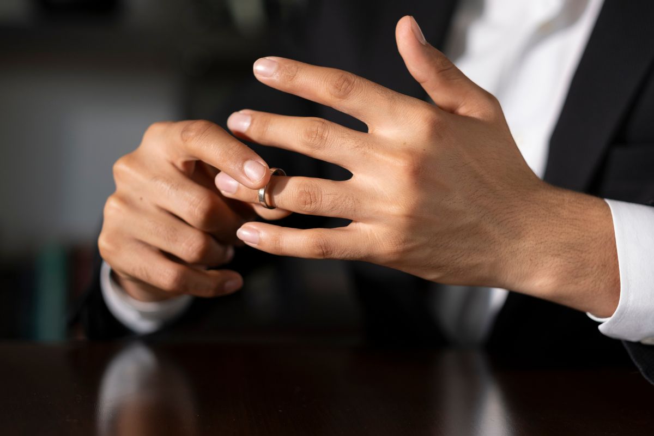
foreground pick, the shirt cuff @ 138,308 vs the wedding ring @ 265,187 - The wedding ring.
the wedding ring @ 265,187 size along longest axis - 2.0 centimetres.
